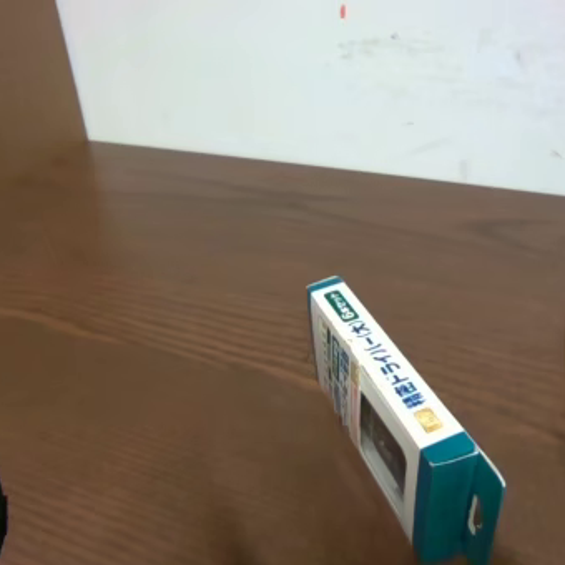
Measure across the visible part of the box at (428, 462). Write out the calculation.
Actual span: about 15.8 cm
Endpoints: (324, 279), (486, 564)
Apparent span = sqrt((486 - 324)^2 + (564 - 279)^2) = 328 px
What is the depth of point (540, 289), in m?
0.432
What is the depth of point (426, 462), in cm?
20.8
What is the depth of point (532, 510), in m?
0.272
